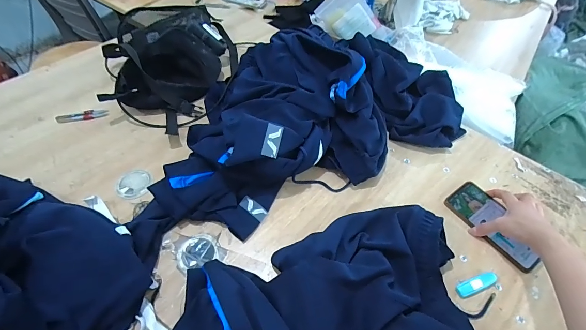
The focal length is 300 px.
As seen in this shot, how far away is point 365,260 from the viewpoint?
43.8 centimetres

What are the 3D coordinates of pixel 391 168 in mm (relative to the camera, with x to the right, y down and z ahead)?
(200, 7, 613)

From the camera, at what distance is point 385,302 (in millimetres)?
398

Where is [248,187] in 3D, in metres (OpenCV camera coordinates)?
(-0.080, 0.041, 0.551)

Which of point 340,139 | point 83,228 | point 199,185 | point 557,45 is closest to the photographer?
point 83,228

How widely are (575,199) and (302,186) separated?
0.521m

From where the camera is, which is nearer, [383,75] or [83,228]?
[83,228]

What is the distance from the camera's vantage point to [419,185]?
0.591 metres

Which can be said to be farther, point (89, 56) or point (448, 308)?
point (89, 56)

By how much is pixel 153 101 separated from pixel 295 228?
1.377 feet

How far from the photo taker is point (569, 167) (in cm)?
134.9

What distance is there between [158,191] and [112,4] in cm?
90.9

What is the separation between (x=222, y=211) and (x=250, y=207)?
1.96 inches

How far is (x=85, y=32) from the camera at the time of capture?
1385 mm

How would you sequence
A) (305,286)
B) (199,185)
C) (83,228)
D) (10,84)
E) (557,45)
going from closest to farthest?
(305,286)
(83,228)
(199,185)
(10,84)
(557,45)

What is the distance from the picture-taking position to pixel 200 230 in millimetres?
520

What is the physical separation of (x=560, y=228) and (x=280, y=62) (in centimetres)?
60.4

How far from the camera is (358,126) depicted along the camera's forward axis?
58.2cm

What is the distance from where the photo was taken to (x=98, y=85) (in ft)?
2.392

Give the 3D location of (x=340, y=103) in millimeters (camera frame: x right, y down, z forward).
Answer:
(91, -117, 575)

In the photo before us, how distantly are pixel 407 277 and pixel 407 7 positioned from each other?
0.804 metres

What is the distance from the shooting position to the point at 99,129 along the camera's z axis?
0.653 m

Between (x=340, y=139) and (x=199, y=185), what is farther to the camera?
(x=340, y=139)
